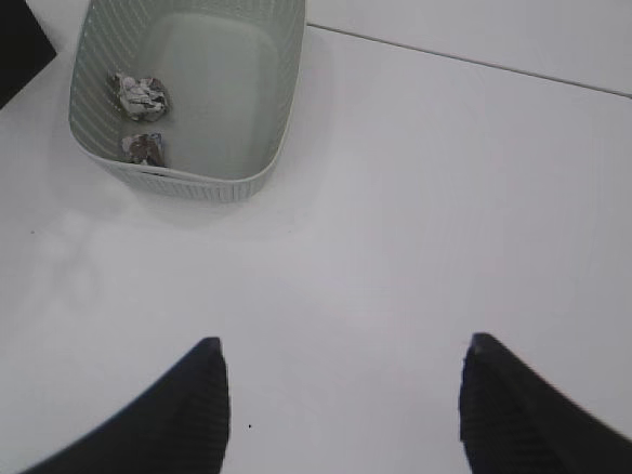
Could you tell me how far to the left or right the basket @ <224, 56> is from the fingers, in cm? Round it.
10 cm to the left
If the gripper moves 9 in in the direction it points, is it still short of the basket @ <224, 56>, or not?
yep
